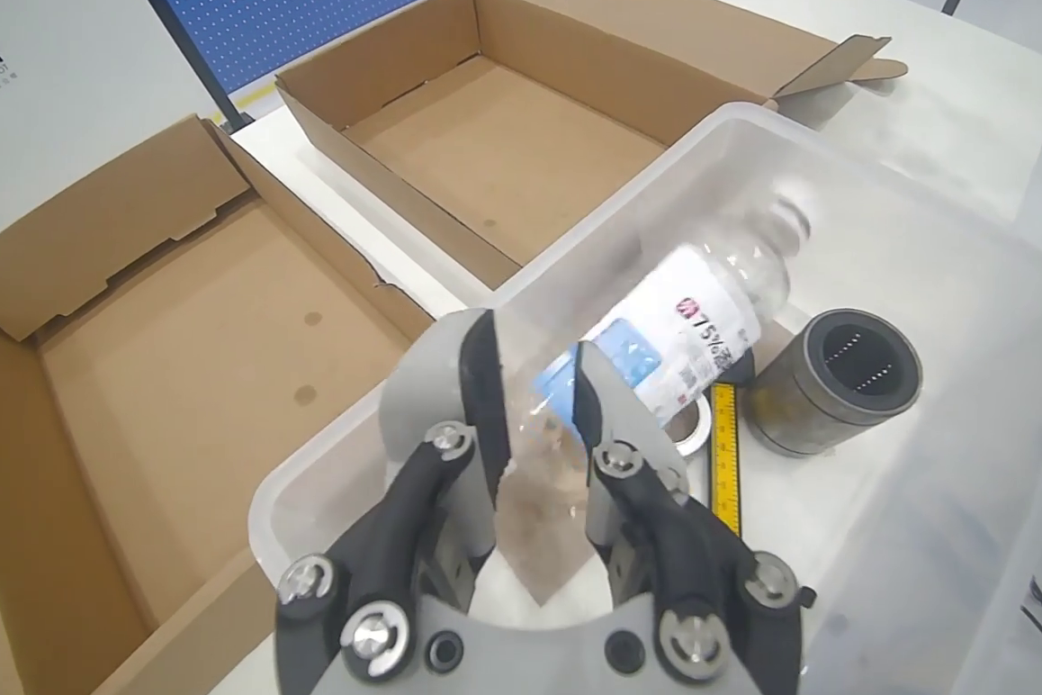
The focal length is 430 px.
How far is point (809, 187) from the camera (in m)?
0.223
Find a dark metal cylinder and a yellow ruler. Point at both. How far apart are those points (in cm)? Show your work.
Dark metal cylinder: pixel (835, 392), depth ≈ 17.1 cm
Yellow ruler: pixel (725, 454), depth ≈ 22.7 cm
Offset in the image plane ≈ 4.3 cm
Depth offset = 22.7 − 17.1 = 5.6 cm
Distance = √(offset in the image plane² + depth offset²) = √(4.3² + 5.6²) = 7.1 cm
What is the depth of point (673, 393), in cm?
17.7
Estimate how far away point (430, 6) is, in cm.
38.6
